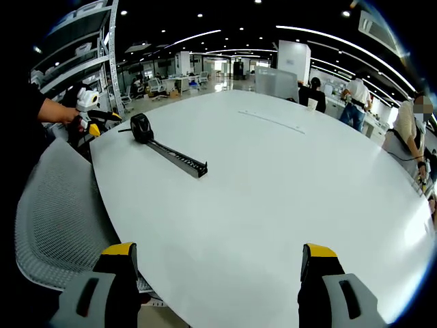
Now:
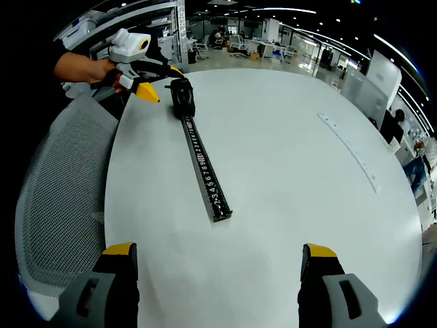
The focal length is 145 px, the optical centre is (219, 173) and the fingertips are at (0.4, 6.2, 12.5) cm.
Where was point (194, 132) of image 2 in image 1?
[165, 148]
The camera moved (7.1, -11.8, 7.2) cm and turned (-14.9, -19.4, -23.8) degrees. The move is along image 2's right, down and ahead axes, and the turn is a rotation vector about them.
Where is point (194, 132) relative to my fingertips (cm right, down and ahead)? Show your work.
Same point in image 1: (165, 148)
Lens distortion: too large to triangulate
Depth ≈ 26.3 cm
Right of the camera ≈ -4.6 cm
Down from the camera ≈ -7.7 cm
Offset = (right, down, depth) - fingertips = (-4.6, -7.7, 26.3) - (0.4, 6.2, 12.5) = (-5.0, -13.9, 13.8) cm
Would closing now pinch that exact spot? no
